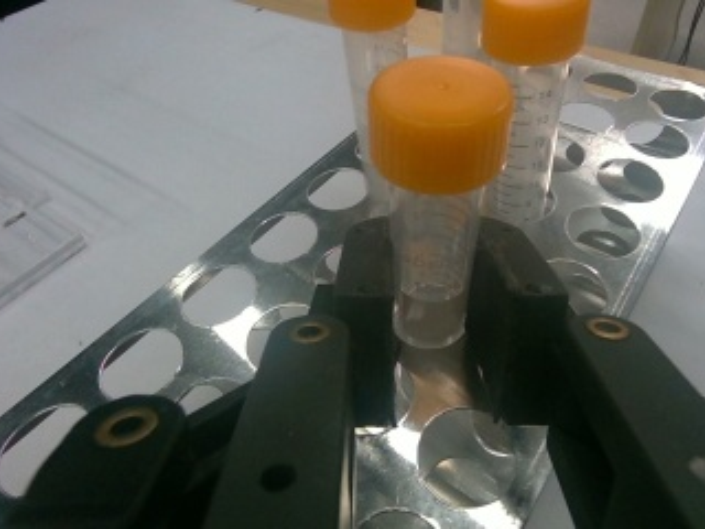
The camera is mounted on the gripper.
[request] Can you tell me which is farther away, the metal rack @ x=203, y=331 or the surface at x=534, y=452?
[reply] metal rack @ x=203, y=331
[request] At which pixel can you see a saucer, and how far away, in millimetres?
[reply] not in the image
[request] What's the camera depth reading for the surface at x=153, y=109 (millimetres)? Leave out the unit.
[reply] 331
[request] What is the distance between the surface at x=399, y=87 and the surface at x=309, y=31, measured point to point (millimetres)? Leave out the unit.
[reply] 362
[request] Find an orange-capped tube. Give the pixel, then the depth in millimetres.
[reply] x=437, y=188, 64 mm
